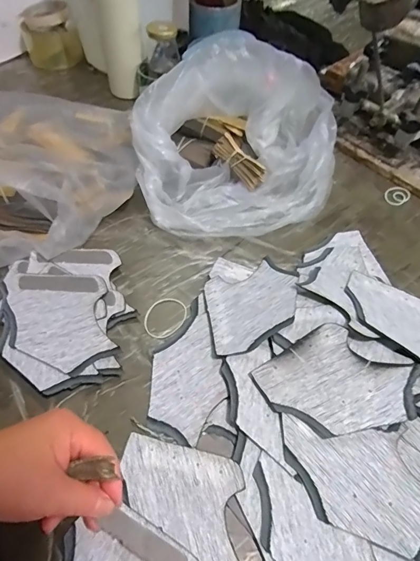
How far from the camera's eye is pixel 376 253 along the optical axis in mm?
487

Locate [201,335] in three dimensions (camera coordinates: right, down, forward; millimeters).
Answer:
(-9, 59, 401)

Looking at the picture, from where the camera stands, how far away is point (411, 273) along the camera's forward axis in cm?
46.7

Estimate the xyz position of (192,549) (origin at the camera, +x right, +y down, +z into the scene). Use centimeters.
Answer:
(-1.3, 20.8, 28.9)

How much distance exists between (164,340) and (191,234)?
152 mm

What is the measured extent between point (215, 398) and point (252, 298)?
121 mm

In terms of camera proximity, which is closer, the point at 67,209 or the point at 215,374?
the point at 215,374

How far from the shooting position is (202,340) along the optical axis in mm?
398

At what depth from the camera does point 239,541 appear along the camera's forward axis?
0.298 m

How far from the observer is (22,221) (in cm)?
48.5

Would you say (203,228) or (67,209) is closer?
(67,209)

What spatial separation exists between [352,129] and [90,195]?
0.431 meters

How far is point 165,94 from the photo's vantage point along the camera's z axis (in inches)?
19.01

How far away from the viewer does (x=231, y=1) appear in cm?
71.9

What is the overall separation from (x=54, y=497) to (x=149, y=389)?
13.0 cm

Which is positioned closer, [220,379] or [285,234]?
[220,379]

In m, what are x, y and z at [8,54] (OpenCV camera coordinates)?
(-0.399, -0.446, 0.737)

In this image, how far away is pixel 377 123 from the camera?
57.5 centimetres

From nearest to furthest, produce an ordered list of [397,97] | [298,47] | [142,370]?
[142,370] → [397,97] → [298,47]

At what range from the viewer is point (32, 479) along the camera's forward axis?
24.9 cm

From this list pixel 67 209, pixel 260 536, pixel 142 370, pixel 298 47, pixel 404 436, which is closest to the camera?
pixel 260 536

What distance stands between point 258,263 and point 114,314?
0.610 ft

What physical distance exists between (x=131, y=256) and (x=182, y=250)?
65 mm
